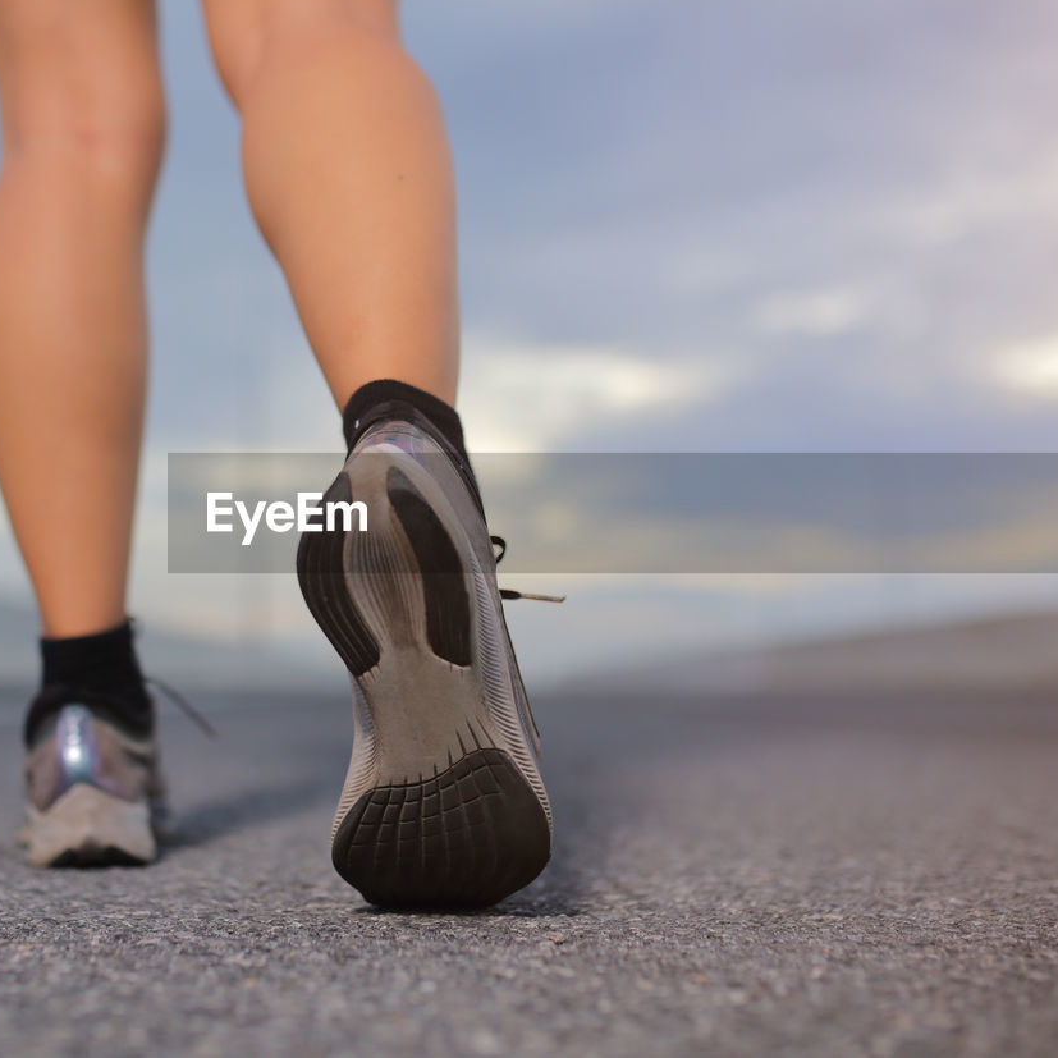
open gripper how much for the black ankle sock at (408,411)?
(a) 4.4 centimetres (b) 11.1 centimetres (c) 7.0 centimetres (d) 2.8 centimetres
(c) 7.0 centimetres
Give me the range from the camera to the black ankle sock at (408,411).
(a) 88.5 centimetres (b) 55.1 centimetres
(a) 88.5 centimetres
